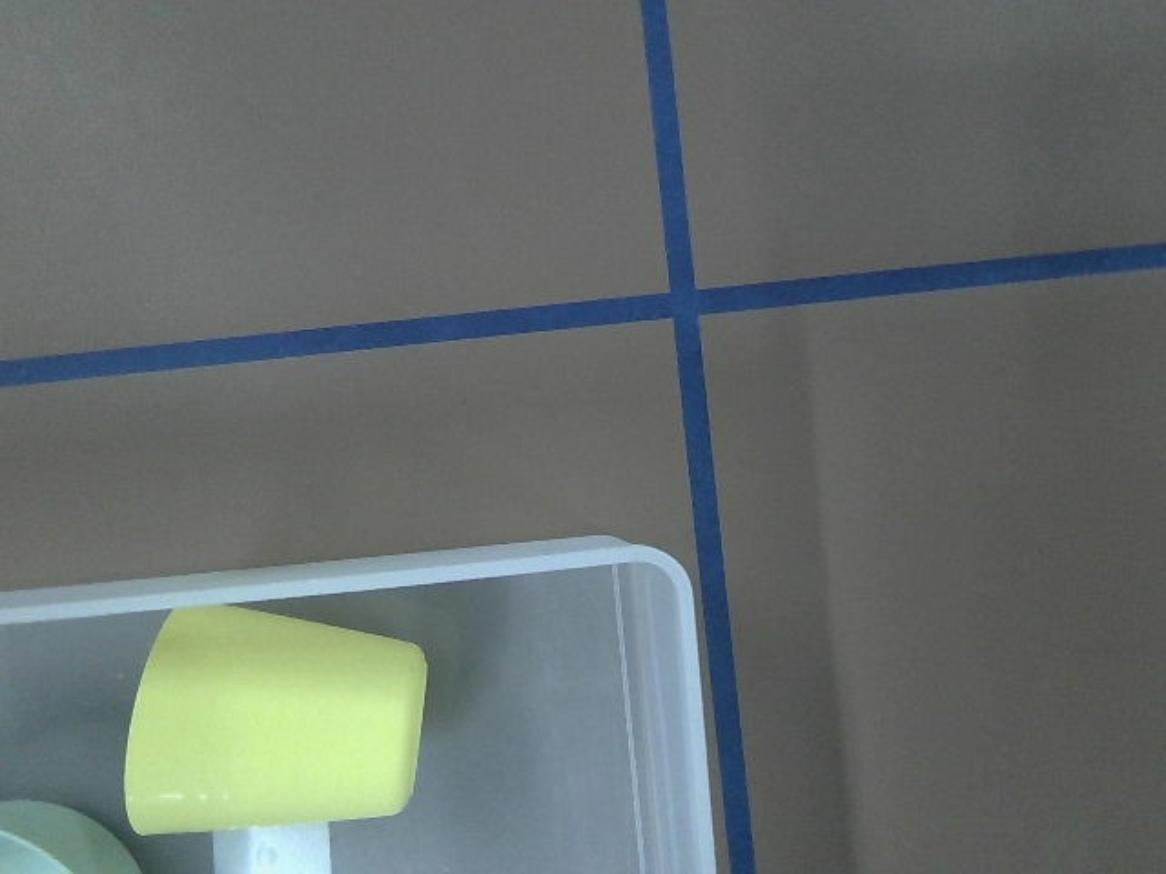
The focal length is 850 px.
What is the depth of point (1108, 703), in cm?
33.5
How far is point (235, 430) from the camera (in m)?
0.33
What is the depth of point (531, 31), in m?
0.33
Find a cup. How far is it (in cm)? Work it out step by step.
Pixel: (272, 743)
Edge pixels: (132, 721), (421, 721)
Size in the image = 421 - 132 = 289 px
True size ≈ 8.8 cm
Depth = focal length · true size / size in the image = 850 · 8.8 / 289 = 25.9 cm
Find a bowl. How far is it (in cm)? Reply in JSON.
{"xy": [31, 843], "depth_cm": 30.0}
